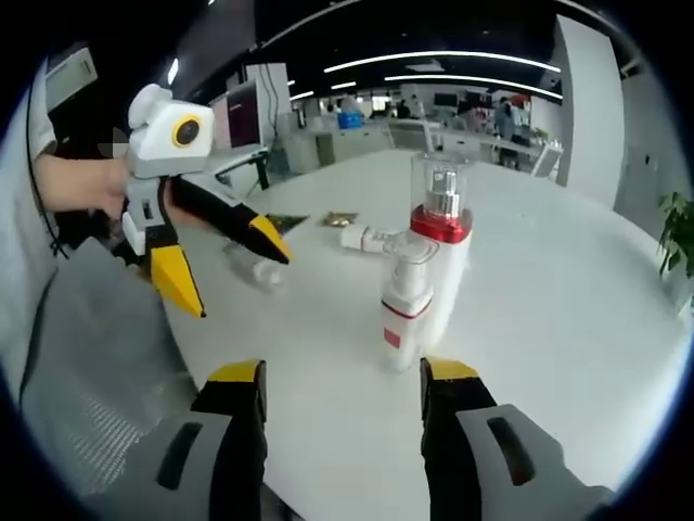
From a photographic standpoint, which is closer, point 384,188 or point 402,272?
point 402,272

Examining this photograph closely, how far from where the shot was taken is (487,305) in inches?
8.92

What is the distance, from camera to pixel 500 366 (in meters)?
0.16

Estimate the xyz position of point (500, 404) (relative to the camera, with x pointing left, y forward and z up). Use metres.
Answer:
(-0.134, 0.134, -0.122)

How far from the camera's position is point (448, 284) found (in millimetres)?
146

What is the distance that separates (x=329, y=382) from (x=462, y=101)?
5510mm

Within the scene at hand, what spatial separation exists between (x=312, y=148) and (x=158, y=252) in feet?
12.62

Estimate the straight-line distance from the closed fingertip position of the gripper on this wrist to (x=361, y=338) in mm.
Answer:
94

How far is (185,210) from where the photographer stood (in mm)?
171

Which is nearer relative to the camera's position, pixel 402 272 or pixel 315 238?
pixel 402 272

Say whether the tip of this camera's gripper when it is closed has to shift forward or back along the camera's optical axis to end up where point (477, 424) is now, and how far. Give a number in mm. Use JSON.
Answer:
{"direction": "back", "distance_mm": 78}

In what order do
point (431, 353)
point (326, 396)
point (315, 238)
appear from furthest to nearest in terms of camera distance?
point (315, 238), point (431, 353), point (326, 396)

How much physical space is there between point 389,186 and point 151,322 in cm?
61.3

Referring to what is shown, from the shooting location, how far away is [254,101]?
544mm

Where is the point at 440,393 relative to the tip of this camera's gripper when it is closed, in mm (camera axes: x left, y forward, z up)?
(-27, -54, 4)

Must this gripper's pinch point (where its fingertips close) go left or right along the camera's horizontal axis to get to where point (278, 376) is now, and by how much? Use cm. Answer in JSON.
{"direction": "left", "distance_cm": 7.3}

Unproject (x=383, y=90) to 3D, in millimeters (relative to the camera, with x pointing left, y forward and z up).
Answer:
(-936, 4261, 4023)

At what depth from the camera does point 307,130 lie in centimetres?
323.5

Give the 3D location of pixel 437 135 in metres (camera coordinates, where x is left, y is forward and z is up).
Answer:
(-0.972, 1.979, 1.310)

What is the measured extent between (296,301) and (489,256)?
0.28m

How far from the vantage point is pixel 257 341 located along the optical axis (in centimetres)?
22.6

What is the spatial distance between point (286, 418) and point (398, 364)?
0.345 ft

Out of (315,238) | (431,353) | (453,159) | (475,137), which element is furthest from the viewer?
(475,137)

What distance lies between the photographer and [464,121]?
10.352 ft

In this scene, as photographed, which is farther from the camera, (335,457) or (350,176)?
(350,176)

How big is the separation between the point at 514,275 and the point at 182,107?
416 millimetres

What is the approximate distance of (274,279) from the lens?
0.29m
